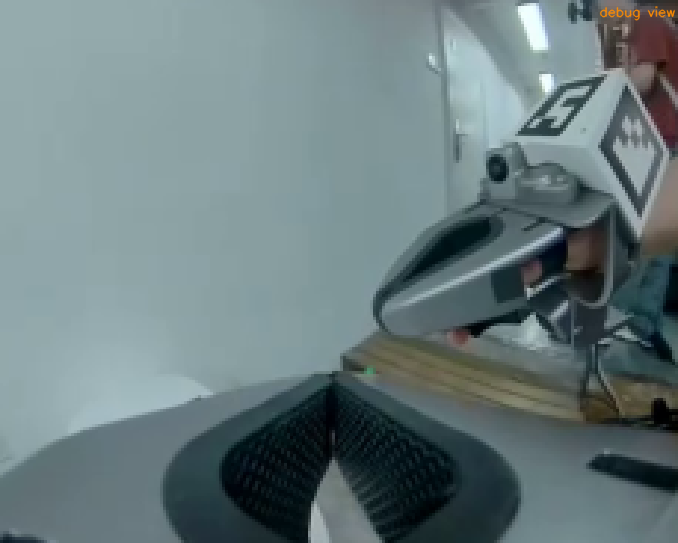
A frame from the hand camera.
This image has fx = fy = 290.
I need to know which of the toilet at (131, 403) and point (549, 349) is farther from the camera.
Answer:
Point (549, 349)
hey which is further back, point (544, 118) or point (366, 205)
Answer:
Point (366, 205)
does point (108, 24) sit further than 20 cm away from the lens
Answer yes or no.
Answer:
Yes
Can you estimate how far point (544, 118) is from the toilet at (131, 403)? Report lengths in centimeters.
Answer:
89.9 cm
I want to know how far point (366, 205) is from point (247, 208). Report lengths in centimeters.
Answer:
64.0 cm
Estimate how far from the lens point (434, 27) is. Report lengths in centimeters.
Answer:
163.8 cm
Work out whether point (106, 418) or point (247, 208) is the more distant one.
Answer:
Point (247, 208)
